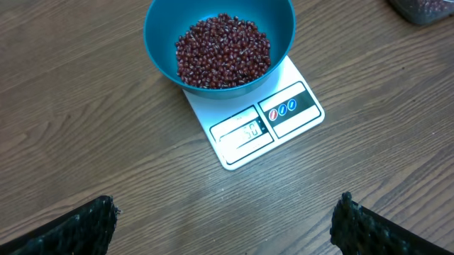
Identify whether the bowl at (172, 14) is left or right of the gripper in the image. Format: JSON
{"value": "left"}

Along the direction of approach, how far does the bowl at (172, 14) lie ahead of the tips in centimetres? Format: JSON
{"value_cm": 25.6}

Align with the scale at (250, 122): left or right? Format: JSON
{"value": "right"}

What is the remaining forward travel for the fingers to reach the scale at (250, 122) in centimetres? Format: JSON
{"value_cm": 20.5}

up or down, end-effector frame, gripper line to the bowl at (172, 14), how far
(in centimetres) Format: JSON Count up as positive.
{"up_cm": 7.4}

